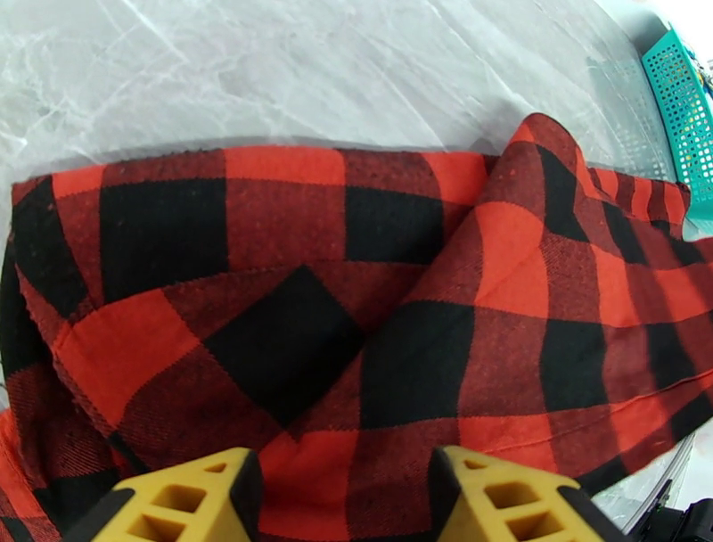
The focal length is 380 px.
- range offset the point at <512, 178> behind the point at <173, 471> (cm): 6.0
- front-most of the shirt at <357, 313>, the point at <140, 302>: point at <140, 302>
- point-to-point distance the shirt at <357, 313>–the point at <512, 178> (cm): 7.9
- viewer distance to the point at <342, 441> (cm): 10.1
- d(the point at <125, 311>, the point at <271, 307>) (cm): 4.3
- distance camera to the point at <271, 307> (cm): 10.7
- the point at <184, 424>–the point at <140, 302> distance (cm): 3.7
